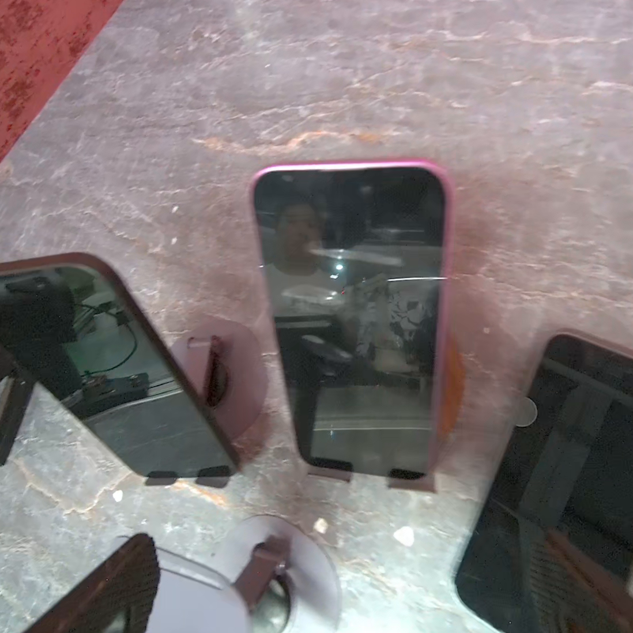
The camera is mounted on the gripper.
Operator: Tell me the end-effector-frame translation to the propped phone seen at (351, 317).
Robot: 0.7 cm right; 2.3 cm up; 8.1 cm forward
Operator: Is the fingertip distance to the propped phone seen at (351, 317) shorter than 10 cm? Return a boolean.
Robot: True
